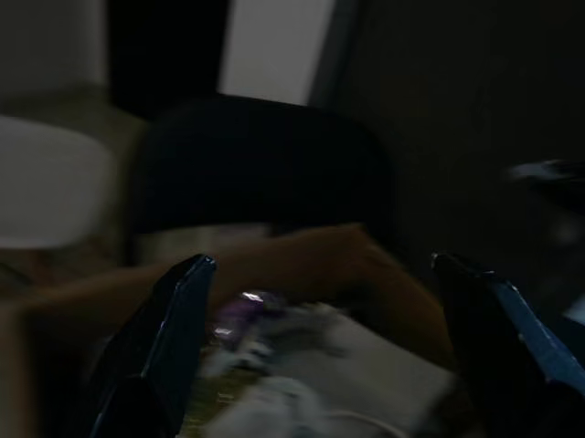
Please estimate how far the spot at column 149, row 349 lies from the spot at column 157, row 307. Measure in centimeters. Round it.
1

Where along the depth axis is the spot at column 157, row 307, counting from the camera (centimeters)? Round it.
8

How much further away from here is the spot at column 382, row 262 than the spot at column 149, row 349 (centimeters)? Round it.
47

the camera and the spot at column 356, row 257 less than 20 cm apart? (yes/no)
no

